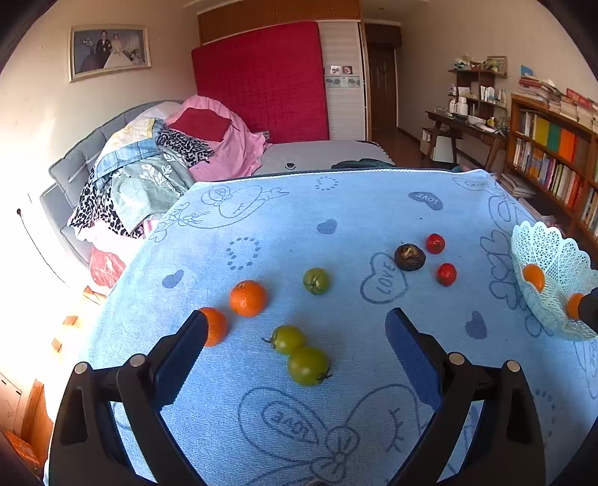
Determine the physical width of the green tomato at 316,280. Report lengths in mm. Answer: Looks like 28 millimeters.
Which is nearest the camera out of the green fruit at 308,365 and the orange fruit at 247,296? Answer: It's the green fruit.
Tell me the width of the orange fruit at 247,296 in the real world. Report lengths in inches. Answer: I'd say 1.4 inches.
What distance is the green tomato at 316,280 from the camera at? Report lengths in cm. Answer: Around 23.6 centimeters.
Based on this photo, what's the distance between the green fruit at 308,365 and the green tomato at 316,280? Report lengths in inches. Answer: roughly 3.7 inches
